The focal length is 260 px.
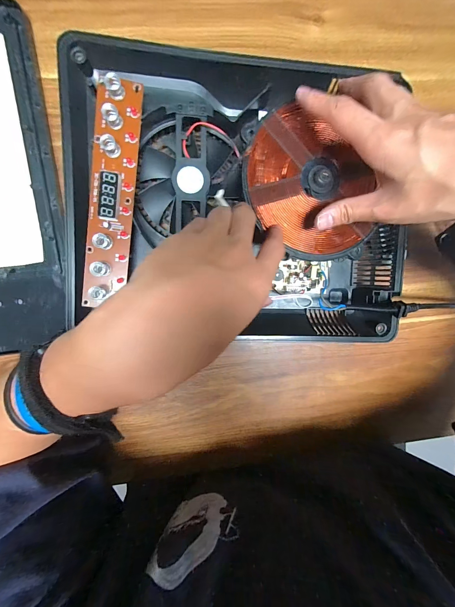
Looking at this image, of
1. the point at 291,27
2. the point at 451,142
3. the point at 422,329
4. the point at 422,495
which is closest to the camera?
the point at 451,142

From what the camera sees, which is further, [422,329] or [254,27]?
[422,329]

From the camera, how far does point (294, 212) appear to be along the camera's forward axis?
0.857ft

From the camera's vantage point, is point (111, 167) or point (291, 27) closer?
point (111, 167)

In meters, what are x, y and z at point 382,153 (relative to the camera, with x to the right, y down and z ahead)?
(0.115, -0.111, 0.191)

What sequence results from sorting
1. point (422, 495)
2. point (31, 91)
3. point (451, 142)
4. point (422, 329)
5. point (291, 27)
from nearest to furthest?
point (451, 142) < point (422, 495) < point (31, 91) < point (291, 27) < point (422, 329)

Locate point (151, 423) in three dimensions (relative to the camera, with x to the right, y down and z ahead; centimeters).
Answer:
(-9.5, 15.0, 32.3)

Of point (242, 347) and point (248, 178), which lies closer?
point (248, 178)

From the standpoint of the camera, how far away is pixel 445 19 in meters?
0.311

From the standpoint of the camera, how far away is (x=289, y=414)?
339mm

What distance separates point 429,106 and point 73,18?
422 mm

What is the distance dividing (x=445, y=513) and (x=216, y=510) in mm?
194

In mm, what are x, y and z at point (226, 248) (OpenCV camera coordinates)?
(0, -36, 168)

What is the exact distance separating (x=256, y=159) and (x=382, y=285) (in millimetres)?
196

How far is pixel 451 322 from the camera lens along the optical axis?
35.2 cm

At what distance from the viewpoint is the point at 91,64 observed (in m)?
0.241

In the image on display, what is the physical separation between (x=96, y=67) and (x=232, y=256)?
0.799ft

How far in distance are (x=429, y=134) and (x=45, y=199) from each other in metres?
0.349

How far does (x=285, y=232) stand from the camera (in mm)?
261

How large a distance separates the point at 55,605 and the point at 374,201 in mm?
371

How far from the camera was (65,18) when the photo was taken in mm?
266

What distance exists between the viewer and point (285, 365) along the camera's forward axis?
1.089 feet

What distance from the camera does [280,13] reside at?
291 mm
